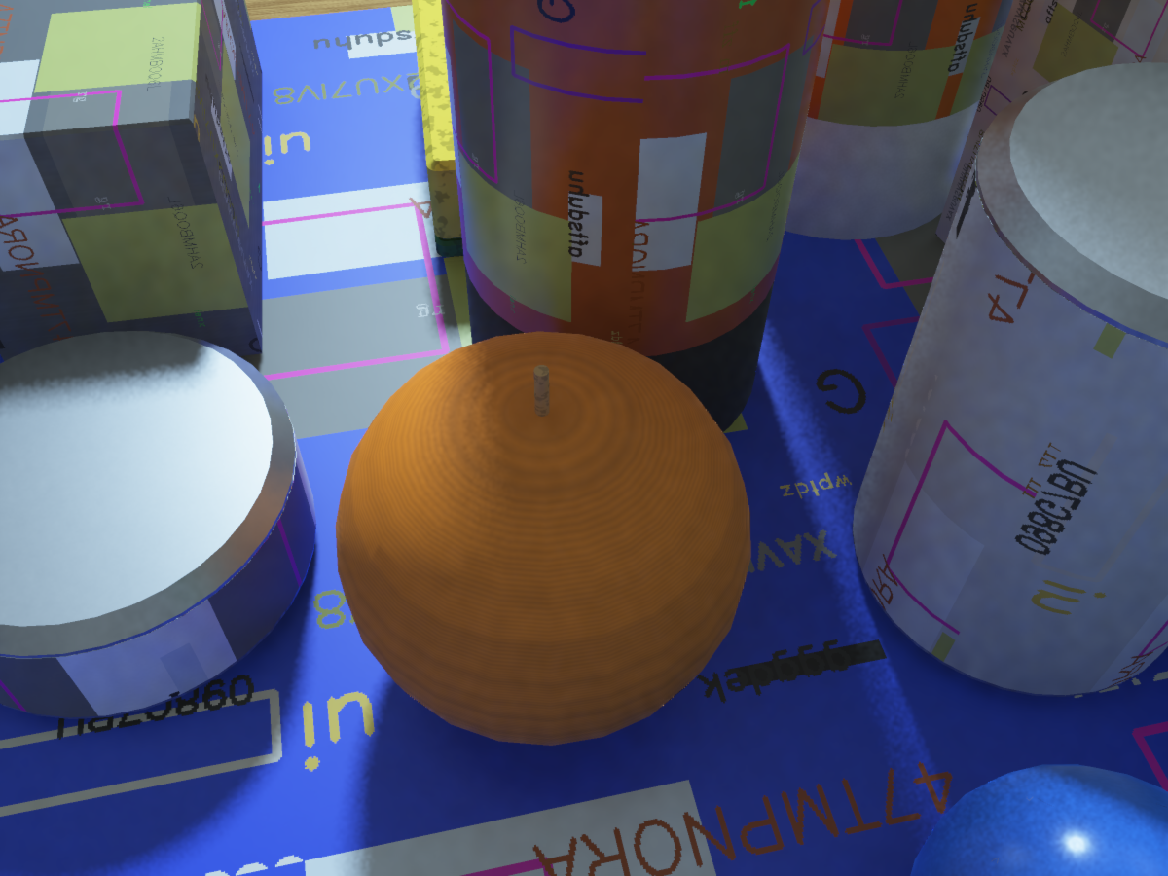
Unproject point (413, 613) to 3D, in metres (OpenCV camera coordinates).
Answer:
(-0.029, 0.030, 0.188)

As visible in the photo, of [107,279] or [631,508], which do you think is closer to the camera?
[631,508]

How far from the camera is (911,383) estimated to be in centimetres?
21.6

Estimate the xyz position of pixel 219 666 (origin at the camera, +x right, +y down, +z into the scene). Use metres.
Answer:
(-0.076, 0.048, 0.234)

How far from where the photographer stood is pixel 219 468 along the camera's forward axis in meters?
0.232

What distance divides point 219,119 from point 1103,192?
0.206 meters

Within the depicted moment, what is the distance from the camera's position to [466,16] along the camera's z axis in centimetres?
20.1

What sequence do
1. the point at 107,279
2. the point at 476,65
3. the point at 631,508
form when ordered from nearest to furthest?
the point at 631,508 < the point at 476,65 < the point at 107,279

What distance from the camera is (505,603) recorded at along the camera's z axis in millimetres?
182

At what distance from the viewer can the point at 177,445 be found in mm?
235

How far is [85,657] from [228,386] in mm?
65

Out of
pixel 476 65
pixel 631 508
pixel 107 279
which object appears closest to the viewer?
pixel 631 508

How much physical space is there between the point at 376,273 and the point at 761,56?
155mm

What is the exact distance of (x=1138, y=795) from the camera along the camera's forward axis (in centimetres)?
17.4

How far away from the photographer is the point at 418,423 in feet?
0.642

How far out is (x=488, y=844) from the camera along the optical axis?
0.218 m

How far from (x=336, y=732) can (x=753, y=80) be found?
6.03 inches

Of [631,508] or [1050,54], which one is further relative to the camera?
[1050,54]

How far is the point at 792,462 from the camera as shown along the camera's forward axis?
0.280 meters

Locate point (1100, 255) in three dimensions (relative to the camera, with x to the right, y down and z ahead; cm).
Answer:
(7.6, -2.7, 16.5)

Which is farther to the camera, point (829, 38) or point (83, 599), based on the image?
point (829, 38)

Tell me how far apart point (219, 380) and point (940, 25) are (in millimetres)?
196

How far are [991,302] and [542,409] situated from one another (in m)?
0.075
